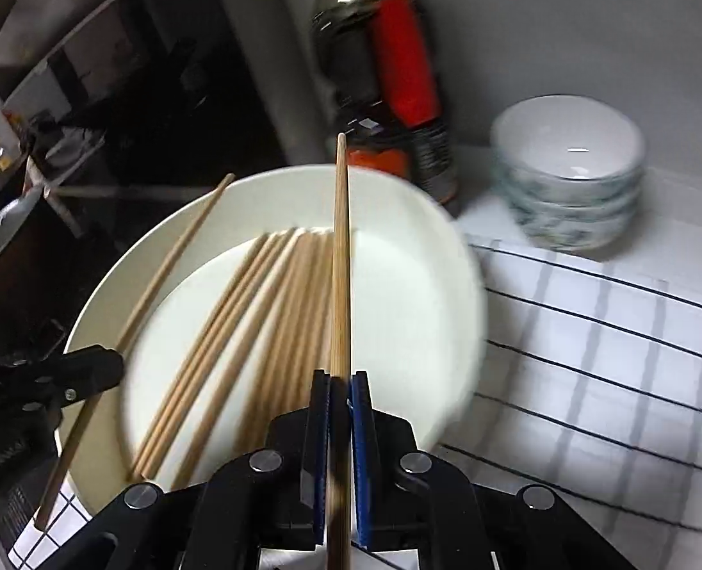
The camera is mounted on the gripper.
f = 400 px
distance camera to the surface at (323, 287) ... 0.291 metres
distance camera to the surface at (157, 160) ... 0.488 metres
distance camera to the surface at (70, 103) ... 0.488 metres
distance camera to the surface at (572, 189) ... 0.218 metres
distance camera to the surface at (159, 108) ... 0.402 metres
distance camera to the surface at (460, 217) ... 0.350 metres
